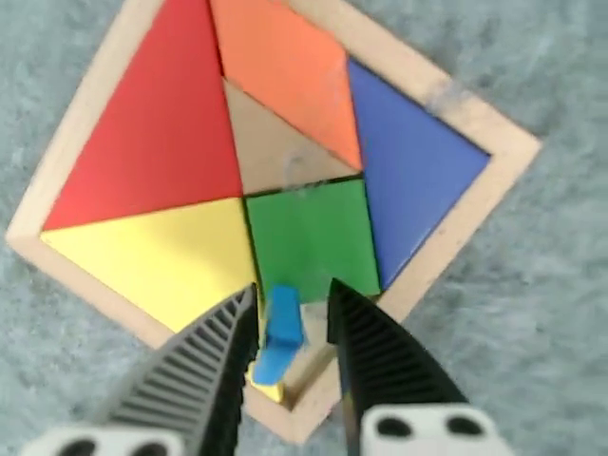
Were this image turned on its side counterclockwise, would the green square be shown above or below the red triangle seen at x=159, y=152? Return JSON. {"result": "above"}
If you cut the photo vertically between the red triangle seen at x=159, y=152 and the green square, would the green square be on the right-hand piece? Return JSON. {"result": "yes"}
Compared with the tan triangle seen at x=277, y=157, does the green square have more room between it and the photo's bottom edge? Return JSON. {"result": "no"}
